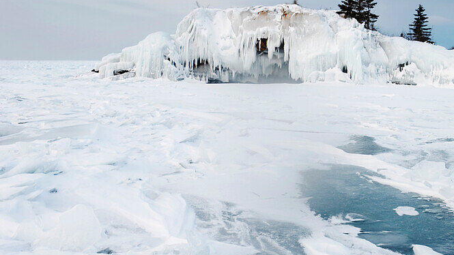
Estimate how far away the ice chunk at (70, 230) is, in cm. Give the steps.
Opposite edges: (42, 236), (101, 236)
True span ≈ 31.7 cm
Span in pixels = 101 - 42 = 59 px
Focal length ≈ 380 px
Distance from the camera = focal length · true span / span in pixels = 380 · 31.7 / 59 = 204.2 cm
